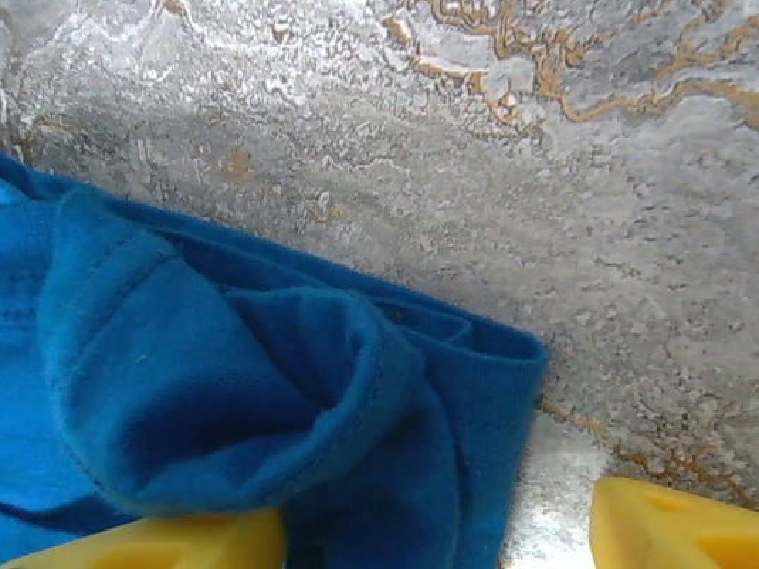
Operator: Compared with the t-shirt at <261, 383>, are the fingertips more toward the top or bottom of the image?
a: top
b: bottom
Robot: b: bottom
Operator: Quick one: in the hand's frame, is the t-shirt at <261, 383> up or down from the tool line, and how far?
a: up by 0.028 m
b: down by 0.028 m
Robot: a: up by 0.028 m
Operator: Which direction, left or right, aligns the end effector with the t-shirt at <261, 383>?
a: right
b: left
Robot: b: left
